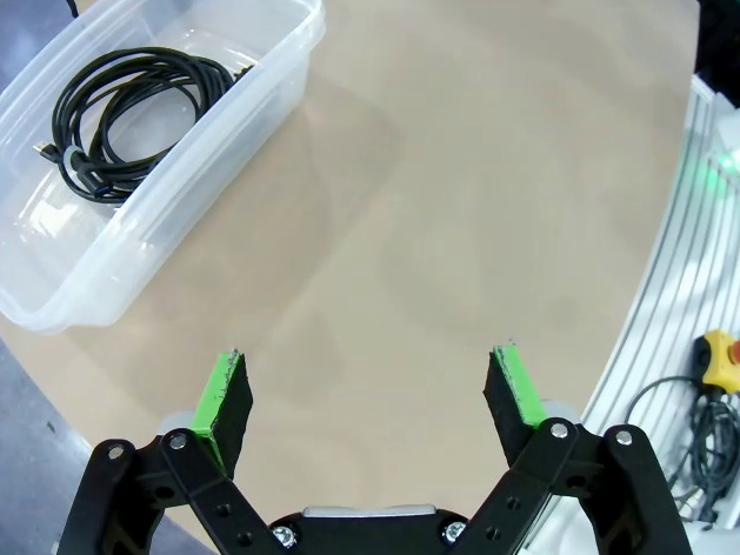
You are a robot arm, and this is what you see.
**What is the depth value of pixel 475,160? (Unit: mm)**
388mm

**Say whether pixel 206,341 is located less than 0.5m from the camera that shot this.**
yes

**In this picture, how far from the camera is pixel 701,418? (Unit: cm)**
46.9cm

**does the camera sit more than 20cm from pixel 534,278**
yes

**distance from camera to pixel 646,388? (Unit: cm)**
49.4cm

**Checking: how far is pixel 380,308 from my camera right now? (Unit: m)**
0.343m

